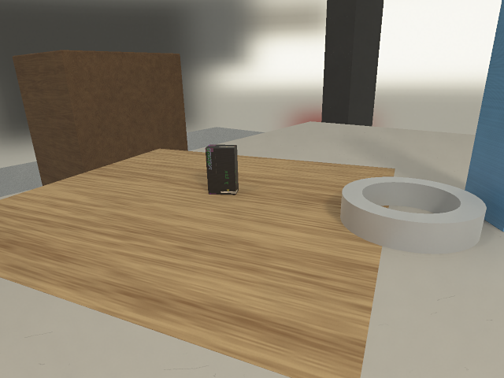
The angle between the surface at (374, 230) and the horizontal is 90°.
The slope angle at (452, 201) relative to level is 90°.
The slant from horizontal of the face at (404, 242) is 90°.
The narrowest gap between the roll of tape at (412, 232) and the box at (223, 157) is 0.11 m.
